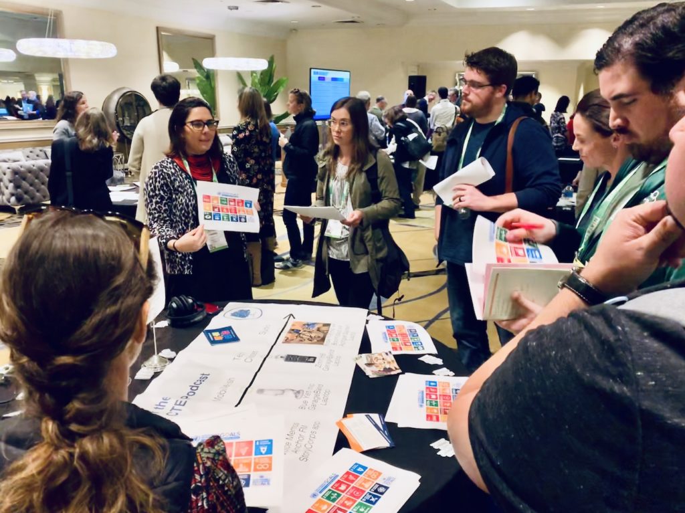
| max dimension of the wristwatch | 6.1 centimetres |
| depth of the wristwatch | 89.9 centimetres |
